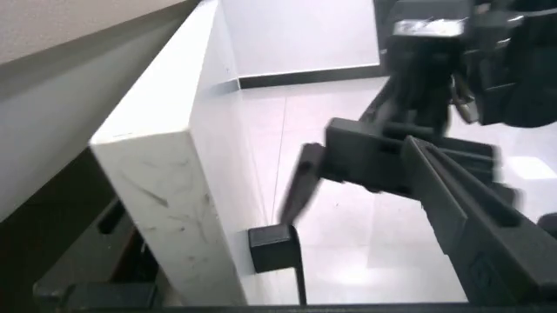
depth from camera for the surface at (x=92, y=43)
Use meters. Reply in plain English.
I'd say 0.176 m.
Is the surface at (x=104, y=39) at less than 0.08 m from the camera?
nope
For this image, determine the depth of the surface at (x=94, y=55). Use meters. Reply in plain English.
That's 0.179 m.
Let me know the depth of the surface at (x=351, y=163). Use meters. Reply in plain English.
0.189 m from the camera.
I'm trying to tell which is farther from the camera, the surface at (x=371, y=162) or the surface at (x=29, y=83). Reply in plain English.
It's the surface at (x=371, y=162).
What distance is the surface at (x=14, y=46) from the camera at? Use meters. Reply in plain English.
The camera is 0.120 m from the surface at (x=14, y=46).
